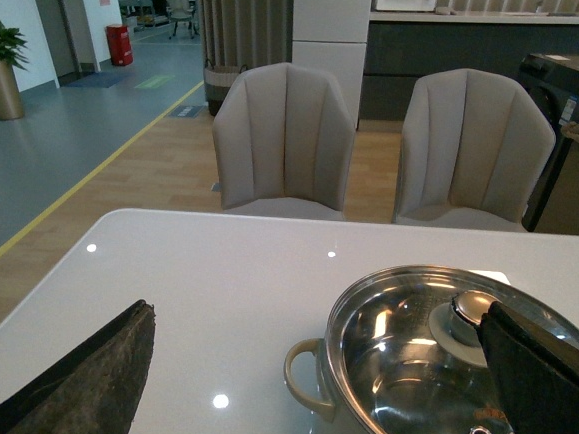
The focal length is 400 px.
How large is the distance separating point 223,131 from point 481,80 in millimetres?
861

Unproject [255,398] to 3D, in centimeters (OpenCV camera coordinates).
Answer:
(-4.0, 21.3, 46.0)

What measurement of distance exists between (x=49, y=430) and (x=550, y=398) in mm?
91

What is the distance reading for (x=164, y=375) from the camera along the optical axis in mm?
485

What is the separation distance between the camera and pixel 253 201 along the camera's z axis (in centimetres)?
153.7

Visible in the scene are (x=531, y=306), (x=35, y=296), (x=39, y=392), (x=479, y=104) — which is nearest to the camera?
(x=39, y=392)

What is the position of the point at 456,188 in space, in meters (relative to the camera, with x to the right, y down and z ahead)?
(0.611, -0.104, 1.482)

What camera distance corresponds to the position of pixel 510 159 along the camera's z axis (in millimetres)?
1338

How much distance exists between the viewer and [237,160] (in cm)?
142.7

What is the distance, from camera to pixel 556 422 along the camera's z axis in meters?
0.077

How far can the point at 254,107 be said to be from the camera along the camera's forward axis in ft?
4.585

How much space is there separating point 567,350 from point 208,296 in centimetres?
58.2

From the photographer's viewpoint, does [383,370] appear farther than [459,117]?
No

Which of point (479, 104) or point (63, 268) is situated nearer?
point (63, 268)

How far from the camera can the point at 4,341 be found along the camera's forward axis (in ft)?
1.738

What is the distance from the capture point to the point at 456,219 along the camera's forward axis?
1.418m

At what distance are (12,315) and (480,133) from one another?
1.385m

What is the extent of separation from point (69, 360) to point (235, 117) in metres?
1.348

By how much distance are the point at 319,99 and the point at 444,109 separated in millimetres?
419

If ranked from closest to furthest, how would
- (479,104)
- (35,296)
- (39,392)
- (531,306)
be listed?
(39,392) < (531,306) < (35,296) < (479,104)

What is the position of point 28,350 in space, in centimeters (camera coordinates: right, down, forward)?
(-35.2, 18.0, 51.7)

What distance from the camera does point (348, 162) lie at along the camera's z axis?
1386mm

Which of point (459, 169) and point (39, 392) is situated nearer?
point (39, 392)
